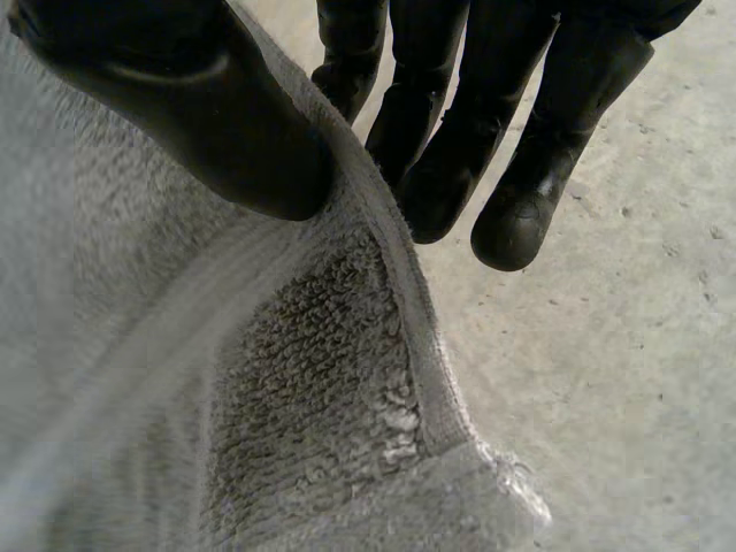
- the spot at 657,487 camera distance: 590 mm.
- distance camera to the spot at 541,292: 631 mm.
- the spot at 566,430 depth (from camera): 621 mm.
- the spot at 685,314 to the spot at 669,87 straight line: 297 mm.
- the spot at 685,314 depth (from camera): 582 mm.
